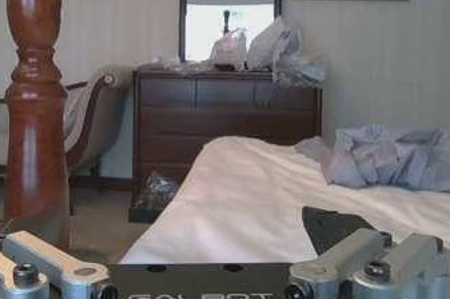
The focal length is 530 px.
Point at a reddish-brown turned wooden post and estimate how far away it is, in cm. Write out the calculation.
Pixel: (34, 10)
Edges: (7, 8), (60, 8)
Span in pixels = 60 − 7 = 53 px
Real span ≈ 7.6 cm
Distance = focal length × real span / span in pixels = 530 × 7.6 / 53 = 76.0 cm
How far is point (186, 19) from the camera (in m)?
3.710
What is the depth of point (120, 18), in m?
3.840
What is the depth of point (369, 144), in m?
1.288
